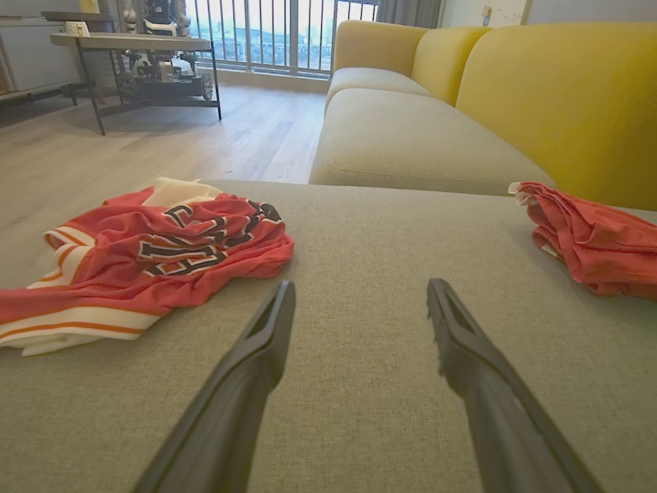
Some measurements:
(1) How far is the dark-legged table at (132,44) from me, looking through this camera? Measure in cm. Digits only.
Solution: 180.5
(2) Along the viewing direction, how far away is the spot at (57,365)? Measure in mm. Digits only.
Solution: 230
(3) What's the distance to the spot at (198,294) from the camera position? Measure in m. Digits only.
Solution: 0.274
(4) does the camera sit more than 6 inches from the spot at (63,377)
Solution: yep
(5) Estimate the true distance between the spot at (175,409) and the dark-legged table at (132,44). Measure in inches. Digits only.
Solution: 85.0
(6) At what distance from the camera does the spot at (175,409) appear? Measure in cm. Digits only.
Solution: 20.6
